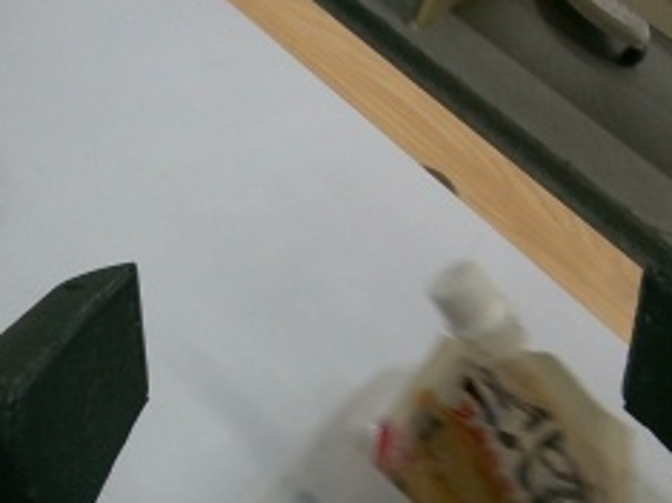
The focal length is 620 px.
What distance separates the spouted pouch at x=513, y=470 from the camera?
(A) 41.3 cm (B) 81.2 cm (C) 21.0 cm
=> (C) 21.0 cm
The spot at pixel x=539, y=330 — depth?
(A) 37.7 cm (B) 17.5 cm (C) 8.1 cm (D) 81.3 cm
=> (A) 37.7 cm
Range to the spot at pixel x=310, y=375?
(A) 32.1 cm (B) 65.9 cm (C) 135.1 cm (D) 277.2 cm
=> (A) 32.1 cm
